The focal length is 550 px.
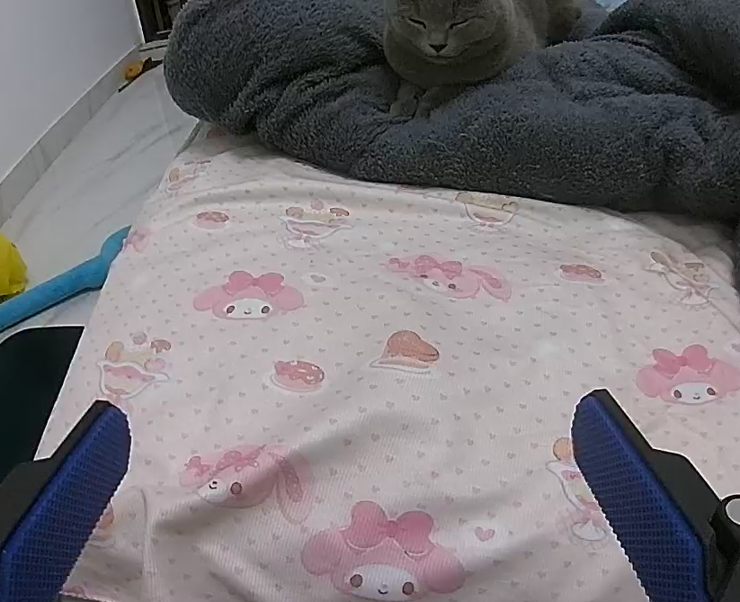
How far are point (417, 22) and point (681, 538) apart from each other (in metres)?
0.435

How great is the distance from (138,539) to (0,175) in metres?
1.513

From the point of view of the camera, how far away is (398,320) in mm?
331

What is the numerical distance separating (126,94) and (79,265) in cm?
120.9

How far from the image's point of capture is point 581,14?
534 millimetres

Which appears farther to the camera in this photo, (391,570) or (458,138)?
(458,138)

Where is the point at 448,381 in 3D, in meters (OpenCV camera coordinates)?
(0.042, 0.044, 0.294)

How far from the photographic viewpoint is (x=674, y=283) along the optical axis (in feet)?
1.104

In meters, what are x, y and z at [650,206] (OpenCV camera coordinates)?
(0.230, -0.072, 0.406)

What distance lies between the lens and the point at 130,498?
25.2 centimetres

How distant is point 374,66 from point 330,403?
0.345 meters

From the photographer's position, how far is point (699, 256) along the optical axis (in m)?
0.371

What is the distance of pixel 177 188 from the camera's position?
0.481 m

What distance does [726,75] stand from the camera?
13.93 inches

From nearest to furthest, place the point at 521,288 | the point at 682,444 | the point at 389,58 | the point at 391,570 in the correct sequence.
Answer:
the point at 391,570
the point at 682,444
the point at 521,288
the point at 389,58

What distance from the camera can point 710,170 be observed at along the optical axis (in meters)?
0.346

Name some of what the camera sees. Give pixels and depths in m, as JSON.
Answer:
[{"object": "grey cat", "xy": [455, 16], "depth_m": 0.396}, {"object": "pink sheet", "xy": [396, 399], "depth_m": 0.281}, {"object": "dark blanket", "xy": [666, 120], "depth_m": 0.372}]

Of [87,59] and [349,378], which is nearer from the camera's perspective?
[349,378]
